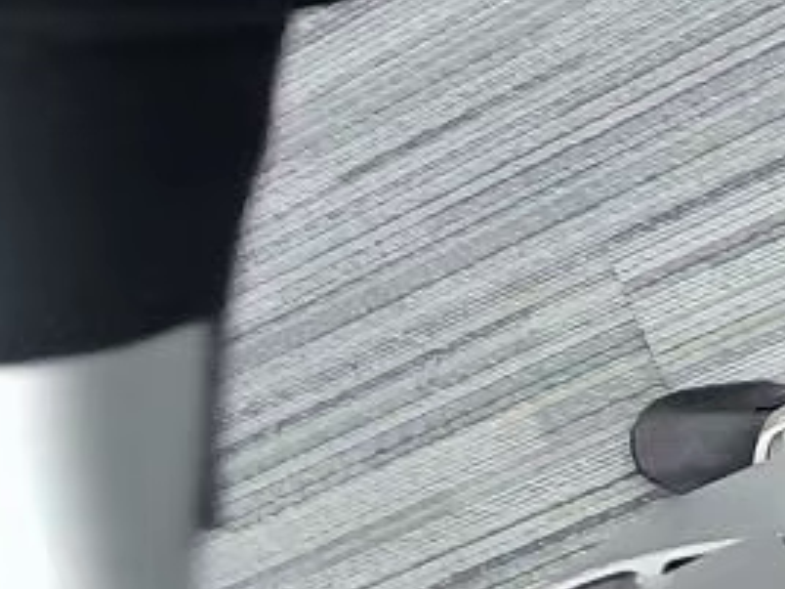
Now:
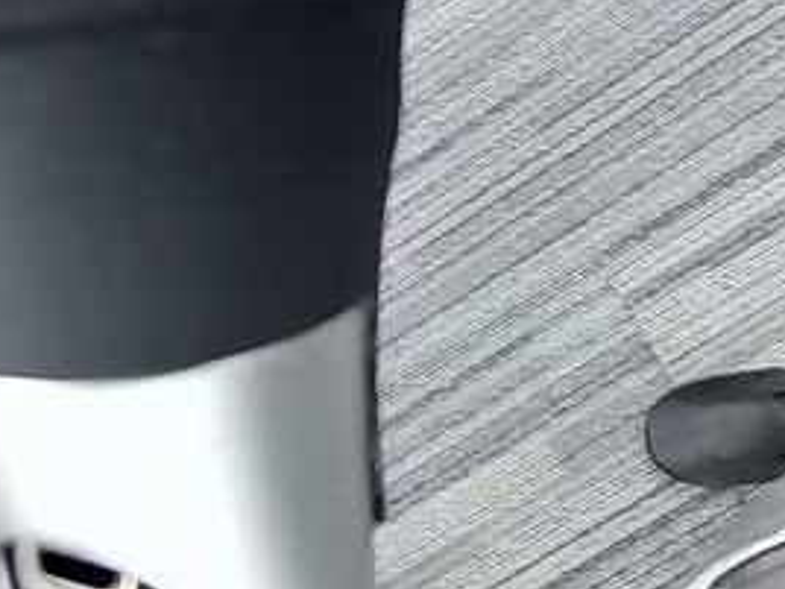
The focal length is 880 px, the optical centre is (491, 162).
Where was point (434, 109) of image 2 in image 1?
[465, 80]
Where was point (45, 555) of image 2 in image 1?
moved
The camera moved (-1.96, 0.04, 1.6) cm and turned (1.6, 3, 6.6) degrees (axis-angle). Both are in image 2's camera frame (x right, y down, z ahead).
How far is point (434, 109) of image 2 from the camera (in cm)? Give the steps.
In image 1: (465, 80)
Lens distortion: small
Without the rotation = (465, 80) rotated by (-1.6, -3, -6.6) degrees = (411, 111)
Disparity in x = 411 - 434 = -23 px
Pixels from centre = 411 - 491 = -80 px
Depth = (focal length * move right - pixels from centre * move ahead) / disparity = (880 * (-1.96) - (-80) * 1.6) / (-23) = (-1724.8 - (-128)) / (-23) = -1596.8 / (-23) = 69.4 cm
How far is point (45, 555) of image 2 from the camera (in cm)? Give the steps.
In image 1: it moved, so can't triangulate
Estimated depth ~ 7.3 cm
